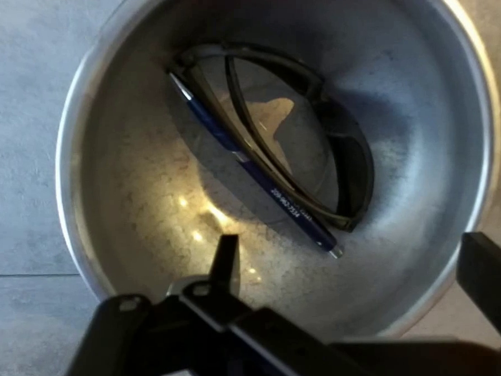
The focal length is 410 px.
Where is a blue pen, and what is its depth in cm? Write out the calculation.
Location: (310, 224)
Opposite edges: (184, 97), (341, 256)
Span in the image = sqrt((341 - 184)^2 + (256 - 97)^2) = 223 px
Actual span ≈ 13.2 cm
Depth = focal length * actual span / span in the image = 410 * 13.2 / 223 = 24.3 cm
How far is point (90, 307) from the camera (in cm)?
24.2
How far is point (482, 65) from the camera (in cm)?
18.5
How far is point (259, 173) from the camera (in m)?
0.219
